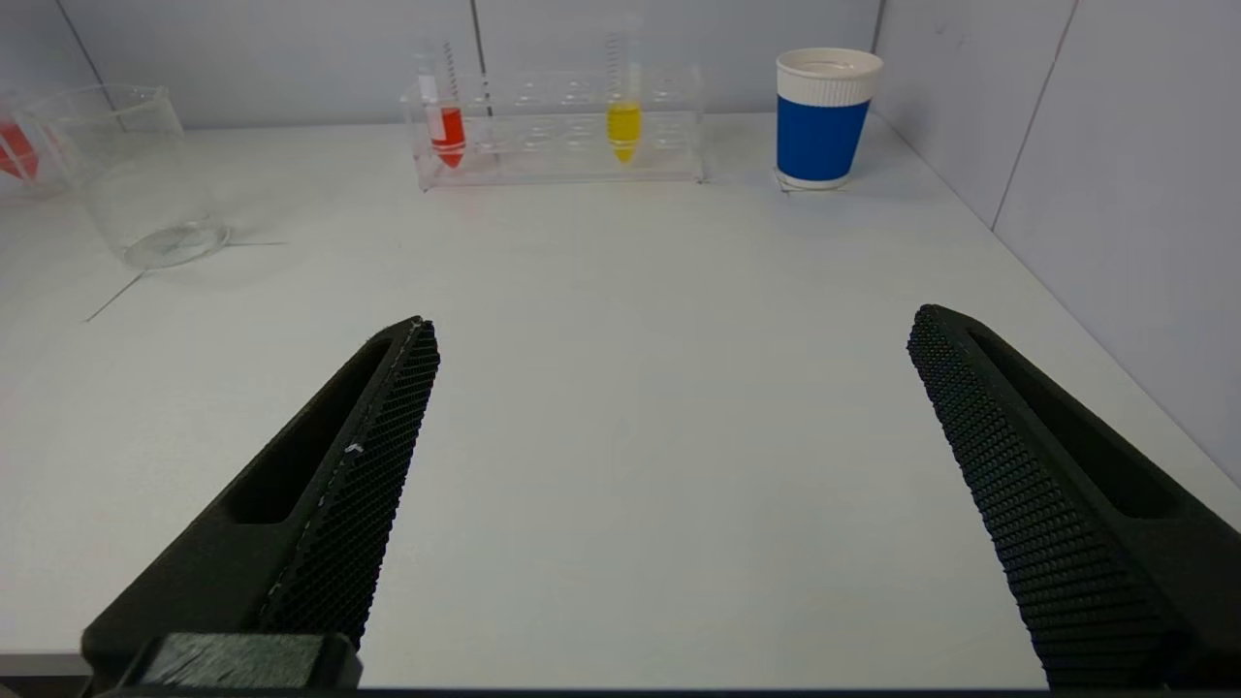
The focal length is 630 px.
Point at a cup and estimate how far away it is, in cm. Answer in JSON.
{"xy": [825, 76], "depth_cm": 44.0}
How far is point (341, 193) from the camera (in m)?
0.528
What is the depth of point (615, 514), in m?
0.262
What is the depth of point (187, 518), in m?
0.266
